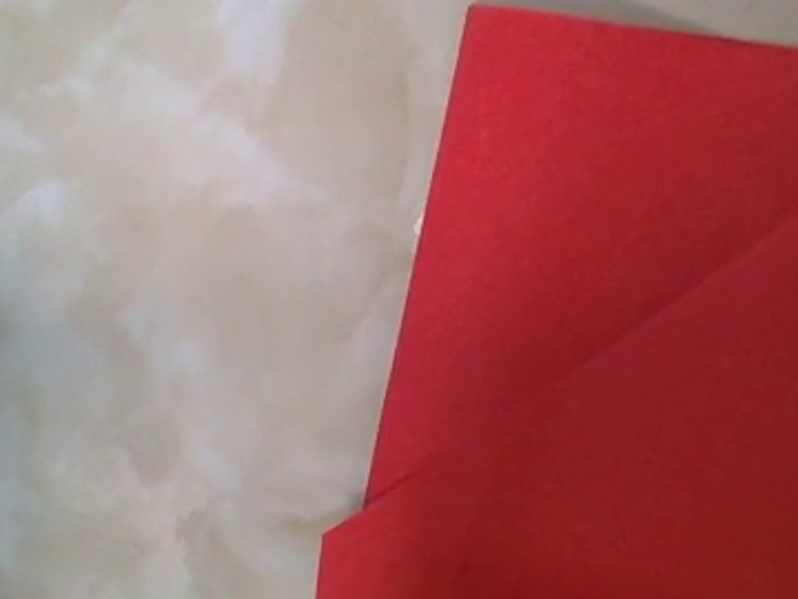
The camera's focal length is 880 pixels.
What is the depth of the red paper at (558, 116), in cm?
8.6
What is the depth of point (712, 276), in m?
0.077
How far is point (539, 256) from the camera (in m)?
0.085
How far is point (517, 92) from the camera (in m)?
0.084
